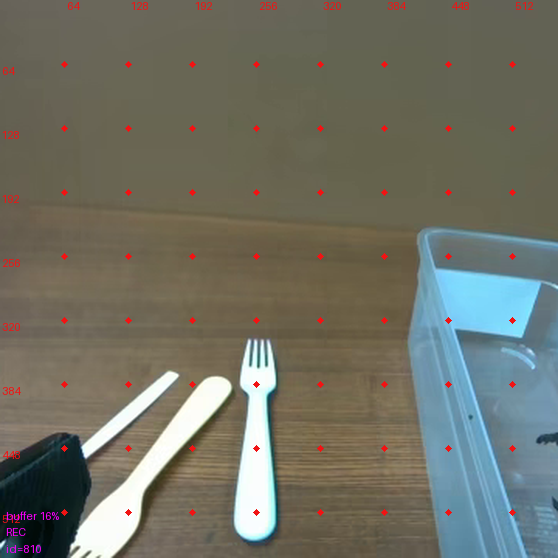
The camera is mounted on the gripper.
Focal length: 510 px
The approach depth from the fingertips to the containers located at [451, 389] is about 13.0 cm.
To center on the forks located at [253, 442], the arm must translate left.
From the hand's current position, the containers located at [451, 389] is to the right.
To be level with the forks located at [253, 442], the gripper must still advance 16.5 cm.
